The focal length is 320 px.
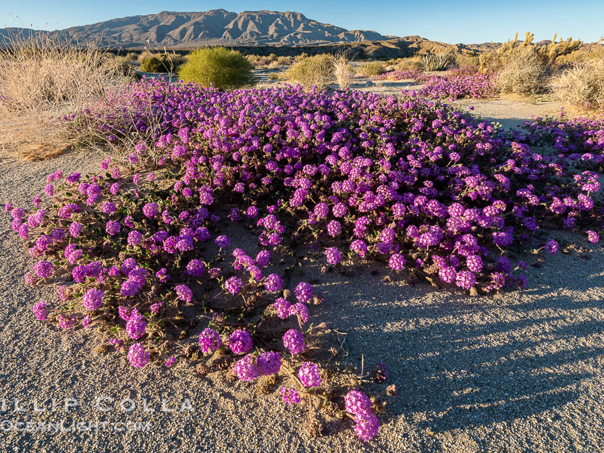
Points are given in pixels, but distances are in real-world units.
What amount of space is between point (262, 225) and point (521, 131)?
24.9 ft

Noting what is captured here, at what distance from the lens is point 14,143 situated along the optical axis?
6515mm

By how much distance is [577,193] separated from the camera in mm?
4881

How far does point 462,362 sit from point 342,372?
100 centimetres

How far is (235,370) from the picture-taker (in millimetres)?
2325

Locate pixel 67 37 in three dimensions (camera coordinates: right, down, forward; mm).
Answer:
(-5695, -4586, 7676)

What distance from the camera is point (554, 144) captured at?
7.09 meters

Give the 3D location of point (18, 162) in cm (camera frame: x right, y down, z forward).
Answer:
(-560, -126, 620)

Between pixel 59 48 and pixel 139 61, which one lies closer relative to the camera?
pixel 59 48

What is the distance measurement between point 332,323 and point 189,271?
57.6 inches

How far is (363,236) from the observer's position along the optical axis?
3.70 meters

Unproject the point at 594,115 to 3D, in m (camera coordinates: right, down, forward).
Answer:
(8.34, -3.19, 9.59)

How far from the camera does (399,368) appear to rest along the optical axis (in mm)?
2628

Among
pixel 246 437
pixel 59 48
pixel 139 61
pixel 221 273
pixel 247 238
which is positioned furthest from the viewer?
pixel 139 61

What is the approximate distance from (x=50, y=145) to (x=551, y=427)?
29.4 feet

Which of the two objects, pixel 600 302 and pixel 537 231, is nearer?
pixel 600 302

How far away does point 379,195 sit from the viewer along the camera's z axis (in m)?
3.83

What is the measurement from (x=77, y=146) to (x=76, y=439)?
6.29 m

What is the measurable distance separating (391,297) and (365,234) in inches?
29.6

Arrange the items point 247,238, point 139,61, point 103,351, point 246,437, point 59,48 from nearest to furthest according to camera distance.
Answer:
point 246,437
point 103,351
point 247,238
point 59,48
point 139,61

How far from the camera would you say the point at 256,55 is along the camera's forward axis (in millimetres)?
41454

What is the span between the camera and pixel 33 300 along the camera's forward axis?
10.3ft

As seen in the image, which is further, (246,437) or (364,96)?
(364,96)
